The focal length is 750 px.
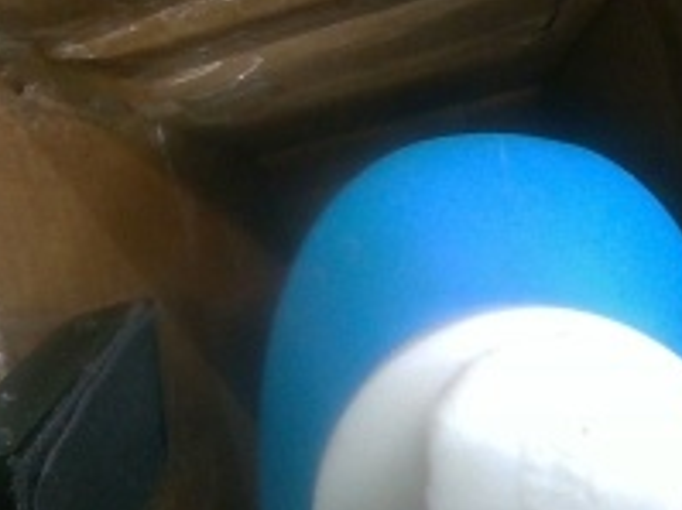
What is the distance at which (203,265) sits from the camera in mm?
155

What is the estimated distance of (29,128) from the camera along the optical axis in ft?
0.342

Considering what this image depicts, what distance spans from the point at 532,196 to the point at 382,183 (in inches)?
0.62

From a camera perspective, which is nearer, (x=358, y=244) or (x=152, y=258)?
(x=358, y=244)

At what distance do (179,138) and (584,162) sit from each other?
10.7 cm

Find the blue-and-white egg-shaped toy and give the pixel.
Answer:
(505, 432)

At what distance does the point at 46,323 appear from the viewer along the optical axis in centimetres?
8.5

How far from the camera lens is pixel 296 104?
177 mm

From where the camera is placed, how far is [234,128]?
17.9 centimetres

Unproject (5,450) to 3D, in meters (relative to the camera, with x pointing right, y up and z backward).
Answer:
(-0.028, -0.016, -0.061)

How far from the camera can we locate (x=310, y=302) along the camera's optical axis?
0.070 m

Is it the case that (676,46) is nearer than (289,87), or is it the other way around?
(676,46)

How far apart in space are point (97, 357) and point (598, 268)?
5.0 centimetres

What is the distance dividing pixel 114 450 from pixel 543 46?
0.137 metres

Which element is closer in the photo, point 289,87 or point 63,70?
point 63,70

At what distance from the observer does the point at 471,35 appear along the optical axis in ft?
0.508

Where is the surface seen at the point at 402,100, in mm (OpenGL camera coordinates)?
(16, 41, -199)

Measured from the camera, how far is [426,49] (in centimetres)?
15.7
